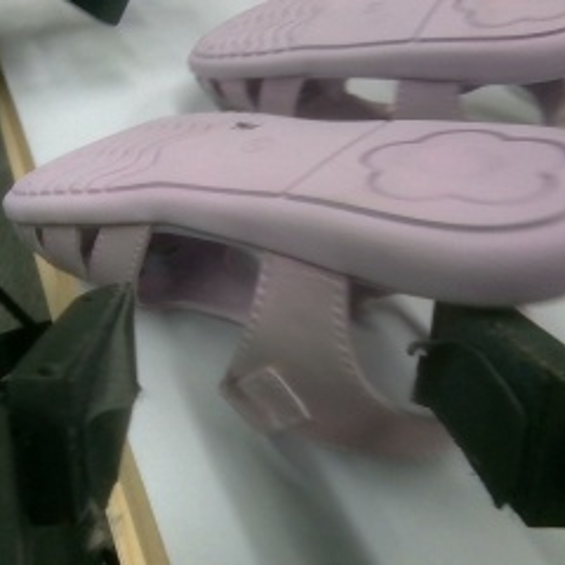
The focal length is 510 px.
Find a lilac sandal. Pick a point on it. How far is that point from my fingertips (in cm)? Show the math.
Where the fingertips would meet: at (275, 312), depth ~ 11.2 cm
Lilac sandal: at (264, 217), depth ~ 10.3 cm
Forward = object depth - fingertip depth = 10.3 - 11.2 = -0.9 cm
Right of the fingertips ~ -0.3 cm
Down from the fingertips ~ -2.0 cm
Distance = sqrt(forward**2 + right**2 + down**2) = sqrt((-0.9)**2 + (-0.3)**2 + (-2.0)**2) = 2.2 cm
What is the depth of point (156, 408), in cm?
14.8
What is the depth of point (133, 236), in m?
0.126
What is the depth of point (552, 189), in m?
0.086
